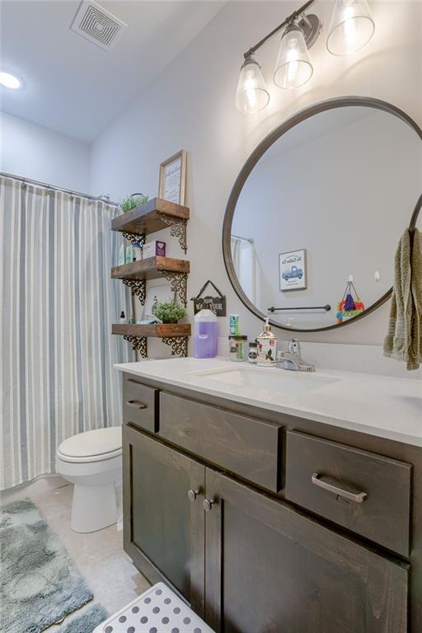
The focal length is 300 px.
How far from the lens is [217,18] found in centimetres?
160

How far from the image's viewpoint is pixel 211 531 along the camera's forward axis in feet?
2.74

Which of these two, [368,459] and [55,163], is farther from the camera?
[55,163]

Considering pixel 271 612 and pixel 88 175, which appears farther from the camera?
pixel 88 175

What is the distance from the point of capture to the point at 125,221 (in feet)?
5.99

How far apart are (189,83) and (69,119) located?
1266 millimetres

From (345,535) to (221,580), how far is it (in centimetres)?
45

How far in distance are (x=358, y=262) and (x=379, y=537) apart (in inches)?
33.1

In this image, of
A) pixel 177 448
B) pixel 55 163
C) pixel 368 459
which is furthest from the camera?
pixel 55 163

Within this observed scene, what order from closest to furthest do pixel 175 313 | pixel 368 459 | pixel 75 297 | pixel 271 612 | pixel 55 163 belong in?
pixel 368 459
pixel 271 612
pixel 175 313
pixel 75 297
pixel 55 163

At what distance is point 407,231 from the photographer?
664 mm

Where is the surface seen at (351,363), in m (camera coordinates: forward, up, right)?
(1.06, -0.17, 0.50)

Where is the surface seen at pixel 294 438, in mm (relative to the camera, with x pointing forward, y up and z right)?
(643, -265, 181)

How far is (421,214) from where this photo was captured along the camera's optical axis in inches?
36.5

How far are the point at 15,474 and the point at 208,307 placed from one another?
1.53m

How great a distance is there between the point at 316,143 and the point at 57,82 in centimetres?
196

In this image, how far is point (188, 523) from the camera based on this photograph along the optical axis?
93 cm

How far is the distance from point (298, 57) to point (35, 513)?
2530 millimetres

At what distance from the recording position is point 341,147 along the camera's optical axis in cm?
112

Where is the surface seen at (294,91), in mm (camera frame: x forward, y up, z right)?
(1239, 940, 349)

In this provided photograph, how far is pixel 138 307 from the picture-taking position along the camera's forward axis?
2219 mm

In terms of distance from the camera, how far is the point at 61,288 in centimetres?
197

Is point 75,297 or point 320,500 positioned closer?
point 320,500
